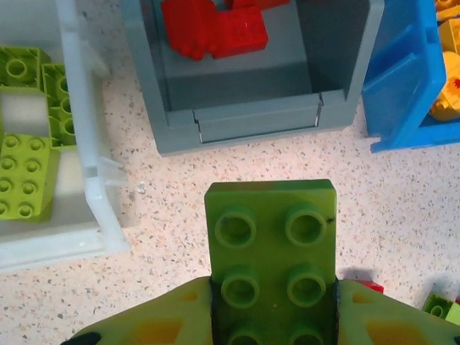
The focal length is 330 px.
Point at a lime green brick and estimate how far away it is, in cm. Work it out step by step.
Location: (55, 81)
Edge pixels: (52, 64), (64, 149)
Size in the image = √((64 − 52)² + (149 − 64)²) = 86 px
True size ≈ 6.5 cm
Distance = focal length × true size / size in the image = 330 × 6.5 / 86 = 24.9 cm
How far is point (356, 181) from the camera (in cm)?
31.4
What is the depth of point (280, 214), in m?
0.08
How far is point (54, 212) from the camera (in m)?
0.26
